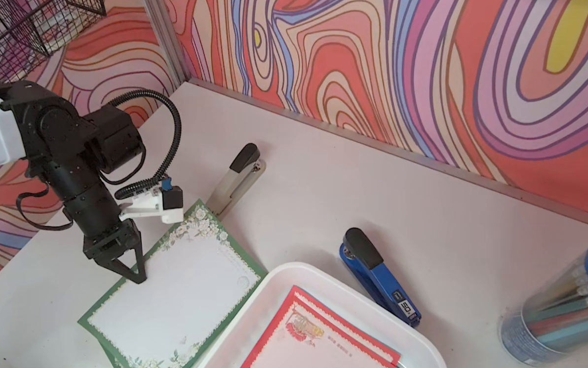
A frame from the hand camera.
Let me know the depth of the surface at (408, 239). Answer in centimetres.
It's roughly 56.9 centimetres from the lens.
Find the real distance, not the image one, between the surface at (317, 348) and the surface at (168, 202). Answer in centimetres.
It's about 29.4 centimetres.
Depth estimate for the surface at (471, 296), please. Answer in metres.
Close to 0.508 metres.
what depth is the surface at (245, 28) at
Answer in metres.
The depth is 0.721 metres.
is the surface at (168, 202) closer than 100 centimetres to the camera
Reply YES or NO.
YES
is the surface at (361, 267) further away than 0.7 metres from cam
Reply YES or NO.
NO
